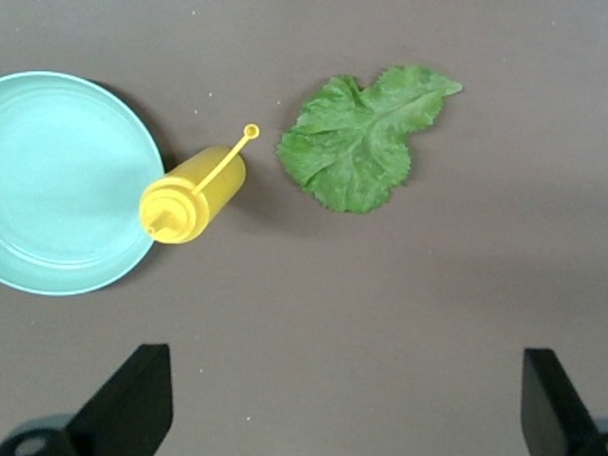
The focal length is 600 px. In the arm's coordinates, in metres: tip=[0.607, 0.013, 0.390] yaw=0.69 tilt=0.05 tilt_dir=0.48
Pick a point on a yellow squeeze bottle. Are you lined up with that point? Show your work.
Yellow squeeze bottle: pixel (186, 199)
Spot straight below the gripper: (354, 157)
Error right in the image ~ -0.111 m
Error up in the image ~ -0.006 m
Image right, in the arm's axes = (cos(yaw), sin(yaw)) = (cos(0.69), sin(0.69)) = (0.771, 0.637)
Image up, in the arm's axes = (-sin(yaw), cos(yaw)) = (-0.637, 0.771)
Move = error right * image right + error up * image up = -0.111 * (0.771, 0.637) + (-0.006) * (-0.637, 0.771) = (-0.082, -0.075) m
Goal = tip + move = (0.607, 0.013) + (-0.082, -0.075) = (0.525, -0.062) m
Length of the move = sqrt((-0.082)**2 + (-0.075)**2) = 0.111 m
Lined up (within 0.02 m)? 0.111 >= 0.02, so no
